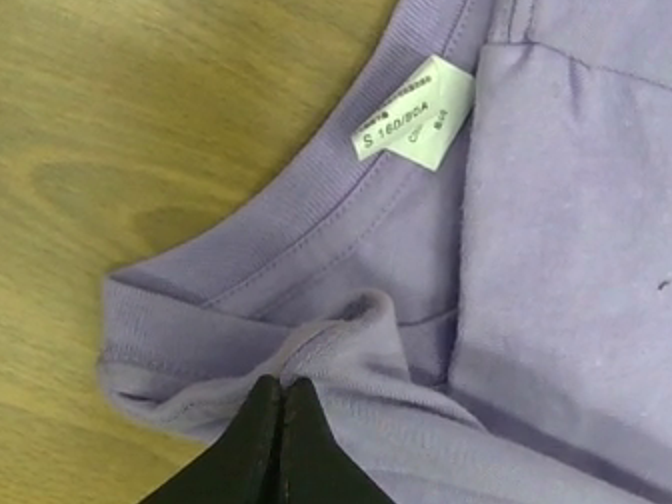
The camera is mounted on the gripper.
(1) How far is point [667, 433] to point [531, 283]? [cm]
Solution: 6.7
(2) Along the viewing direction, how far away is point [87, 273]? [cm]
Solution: 19.1
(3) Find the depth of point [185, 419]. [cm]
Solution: 19.1
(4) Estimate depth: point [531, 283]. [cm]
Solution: 20.5
